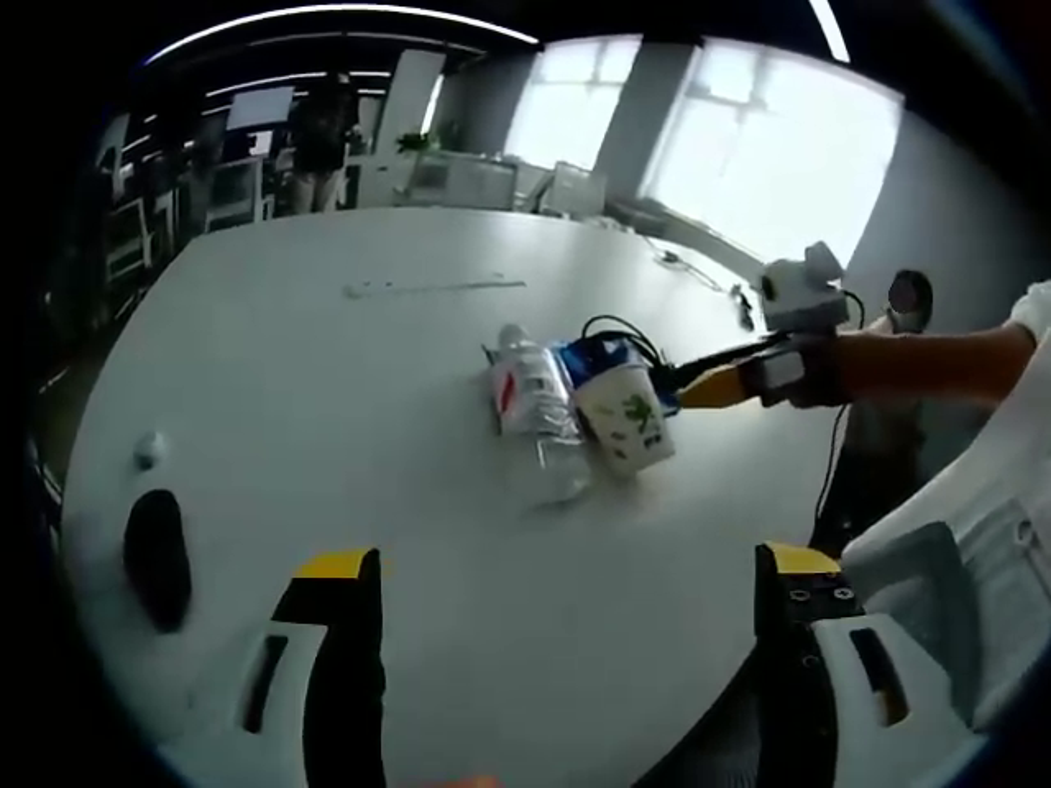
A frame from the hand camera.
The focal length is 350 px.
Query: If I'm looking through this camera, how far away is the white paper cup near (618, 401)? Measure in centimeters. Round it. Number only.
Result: 27
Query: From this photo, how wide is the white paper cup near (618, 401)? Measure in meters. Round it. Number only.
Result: 0.06
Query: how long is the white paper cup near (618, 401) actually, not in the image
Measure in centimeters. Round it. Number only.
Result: 8
